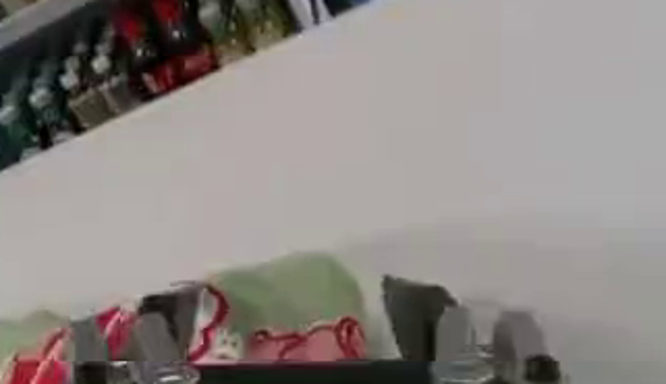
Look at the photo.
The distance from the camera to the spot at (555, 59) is 12.6in.
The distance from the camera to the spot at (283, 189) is 13.0in.
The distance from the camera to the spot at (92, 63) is 47.7in.
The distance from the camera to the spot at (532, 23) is 13.6in.
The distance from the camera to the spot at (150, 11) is 47.7in.
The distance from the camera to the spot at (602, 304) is 8.7in.
